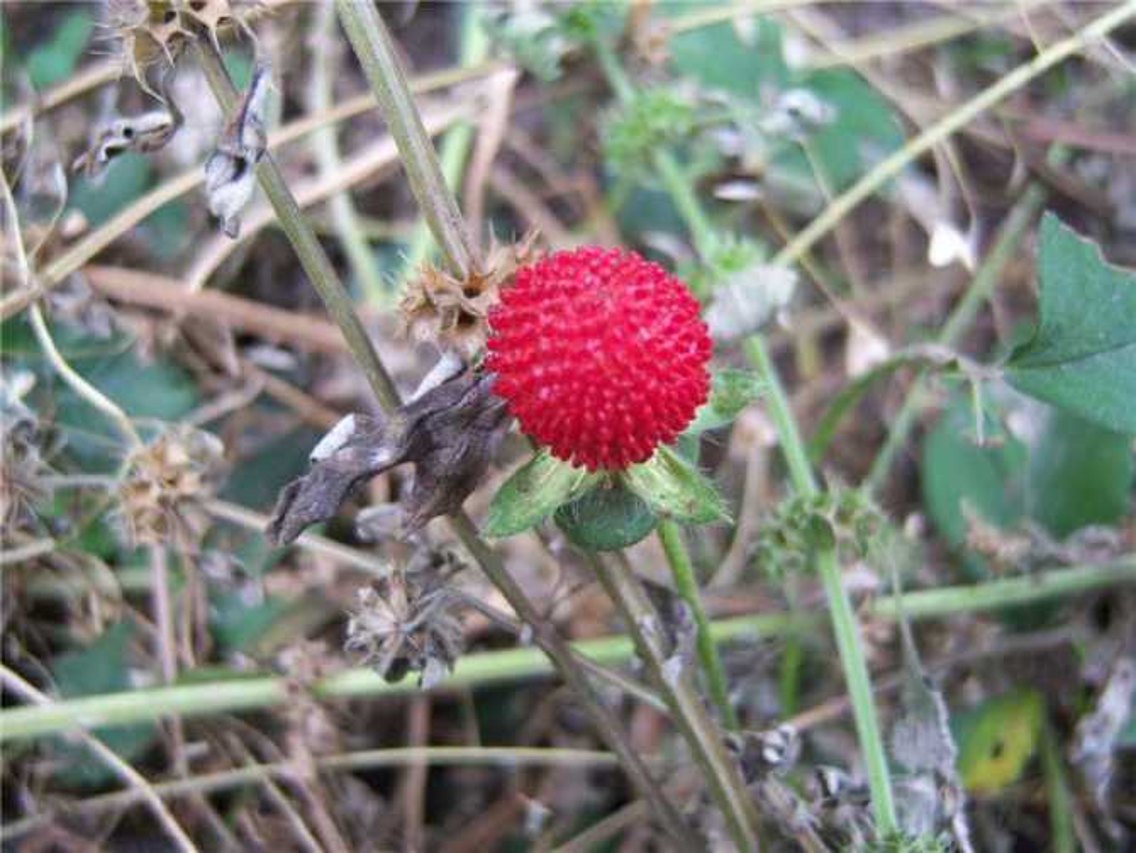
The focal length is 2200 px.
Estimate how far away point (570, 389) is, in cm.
11.9
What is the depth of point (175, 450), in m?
0.148
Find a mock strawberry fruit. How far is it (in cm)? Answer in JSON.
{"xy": [599, 355], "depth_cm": 11.9}
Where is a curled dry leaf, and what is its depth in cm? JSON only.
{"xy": [399, 440], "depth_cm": 12.4}
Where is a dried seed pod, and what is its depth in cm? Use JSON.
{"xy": [462, 299], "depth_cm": 12.4}
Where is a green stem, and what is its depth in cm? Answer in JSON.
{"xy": [801, 484], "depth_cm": 15.1}
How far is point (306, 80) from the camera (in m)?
0.193
